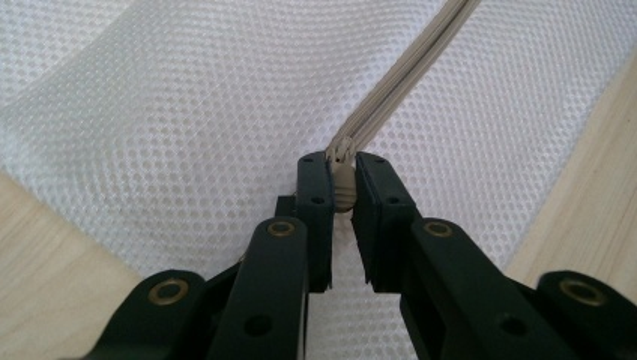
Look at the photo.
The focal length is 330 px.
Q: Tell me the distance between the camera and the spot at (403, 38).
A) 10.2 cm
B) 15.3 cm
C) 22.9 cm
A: B) 15.3 cm
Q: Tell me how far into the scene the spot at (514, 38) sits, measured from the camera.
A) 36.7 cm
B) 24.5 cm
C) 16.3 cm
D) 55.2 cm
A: C) 16.3 cm
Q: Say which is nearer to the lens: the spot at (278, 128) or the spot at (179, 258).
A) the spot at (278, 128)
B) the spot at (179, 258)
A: B) the spot at (179, 258)
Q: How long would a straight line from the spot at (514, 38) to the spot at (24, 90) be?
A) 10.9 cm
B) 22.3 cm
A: B) 22.3 cm
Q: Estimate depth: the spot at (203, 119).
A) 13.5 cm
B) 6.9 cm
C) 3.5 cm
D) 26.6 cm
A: A) 13.5 cm
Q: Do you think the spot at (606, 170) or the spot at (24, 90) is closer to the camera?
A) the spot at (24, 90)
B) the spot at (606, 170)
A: A) the spot at (24, 90)
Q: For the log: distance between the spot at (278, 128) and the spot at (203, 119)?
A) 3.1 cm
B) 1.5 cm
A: A) 3.1 cm
